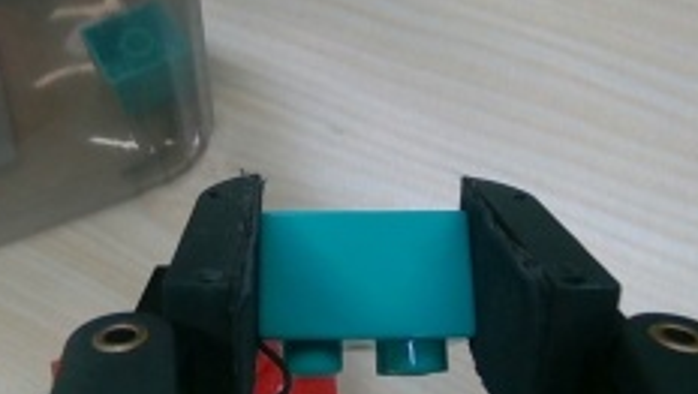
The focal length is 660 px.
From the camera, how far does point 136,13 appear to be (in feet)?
0.512

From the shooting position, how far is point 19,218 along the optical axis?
22.5 centimetres

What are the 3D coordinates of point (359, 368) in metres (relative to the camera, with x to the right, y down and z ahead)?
(0.003, 0.054, 0.209)

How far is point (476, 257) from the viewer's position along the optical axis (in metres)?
0.093

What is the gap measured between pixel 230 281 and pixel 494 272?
0.115 feet

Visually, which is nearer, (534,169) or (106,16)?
(106,16)

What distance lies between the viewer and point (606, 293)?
0.240ft

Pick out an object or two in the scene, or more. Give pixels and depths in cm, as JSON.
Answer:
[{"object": "teal brick", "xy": [362, 272], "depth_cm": 9.3}]

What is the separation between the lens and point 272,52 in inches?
10.34

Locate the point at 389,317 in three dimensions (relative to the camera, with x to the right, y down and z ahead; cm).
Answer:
(0.5, 1.7, 9.1)

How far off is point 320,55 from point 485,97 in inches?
2.64

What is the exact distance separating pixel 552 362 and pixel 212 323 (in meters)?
0.038

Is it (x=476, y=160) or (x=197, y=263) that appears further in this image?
(x=476, y=160)

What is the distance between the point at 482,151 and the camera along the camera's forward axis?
0.803 feet

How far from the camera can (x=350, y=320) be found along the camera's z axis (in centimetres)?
9.1

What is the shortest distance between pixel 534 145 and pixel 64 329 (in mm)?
178

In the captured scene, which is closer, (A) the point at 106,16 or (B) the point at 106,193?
(A) the point at 106,16

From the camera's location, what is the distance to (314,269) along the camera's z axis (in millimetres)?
93
